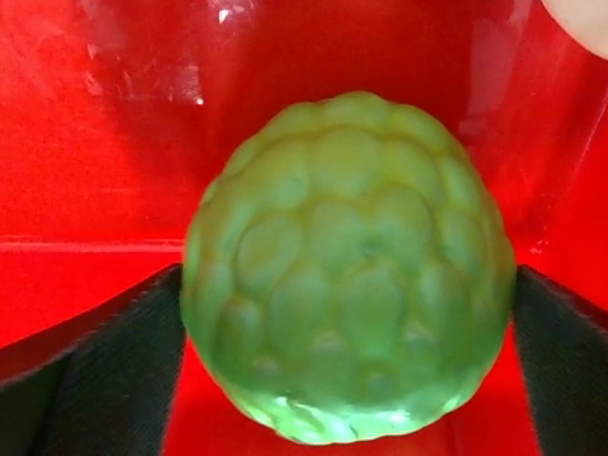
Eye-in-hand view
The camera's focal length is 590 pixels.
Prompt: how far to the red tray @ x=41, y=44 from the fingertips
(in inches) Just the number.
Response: 3.6

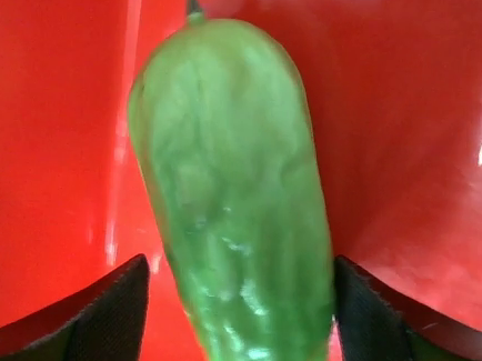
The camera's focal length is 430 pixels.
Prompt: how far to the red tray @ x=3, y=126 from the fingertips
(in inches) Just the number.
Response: 3.2

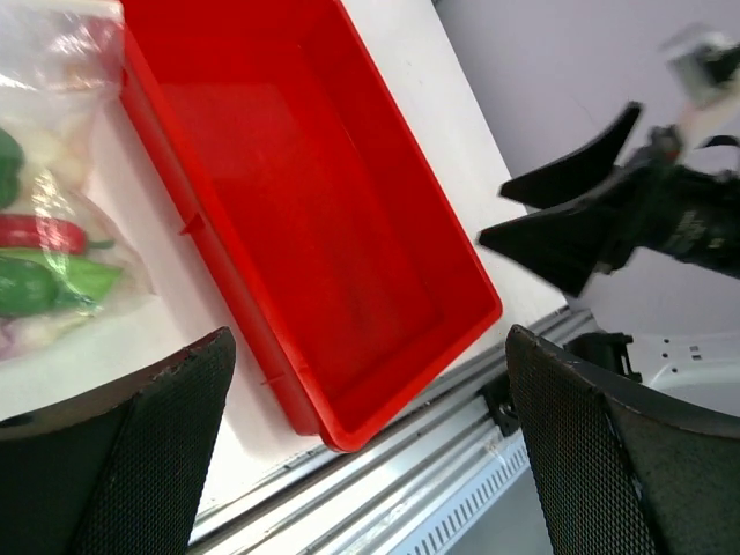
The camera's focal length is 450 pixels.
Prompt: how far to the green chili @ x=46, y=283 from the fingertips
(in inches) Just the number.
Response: 10.4

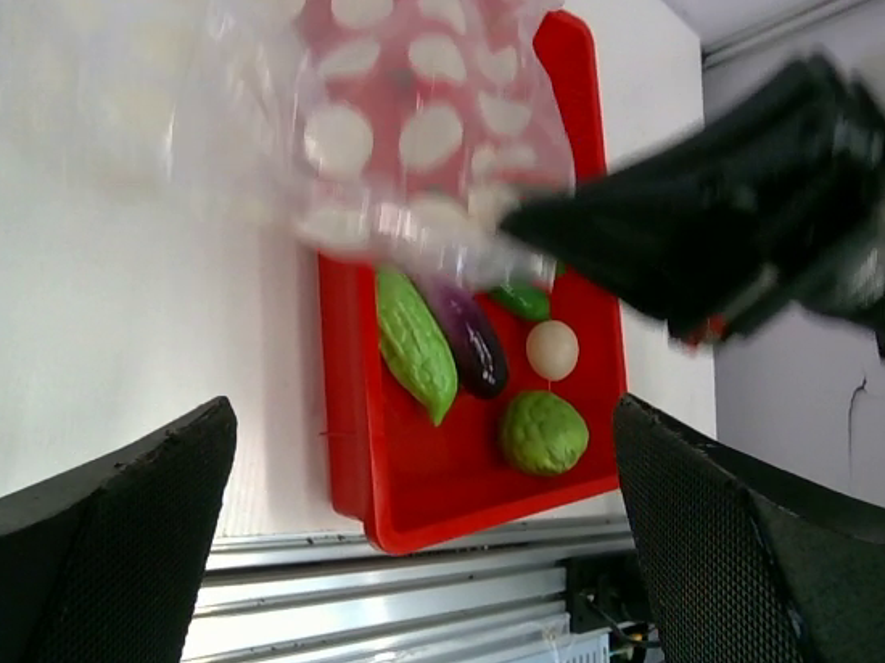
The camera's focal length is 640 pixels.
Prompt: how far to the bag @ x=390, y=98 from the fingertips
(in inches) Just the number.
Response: 5.0

